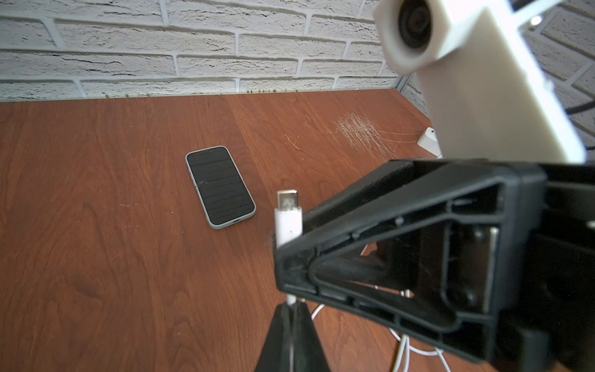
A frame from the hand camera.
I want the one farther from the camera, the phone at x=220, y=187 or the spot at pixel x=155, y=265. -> phone at x=220, y=187
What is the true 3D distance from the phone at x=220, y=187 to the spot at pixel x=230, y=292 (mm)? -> 152
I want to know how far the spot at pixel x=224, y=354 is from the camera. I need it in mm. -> 225
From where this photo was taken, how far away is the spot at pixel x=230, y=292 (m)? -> 0.261
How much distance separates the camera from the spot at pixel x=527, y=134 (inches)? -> 2.9
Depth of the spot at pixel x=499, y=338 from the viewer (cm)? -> 7.4
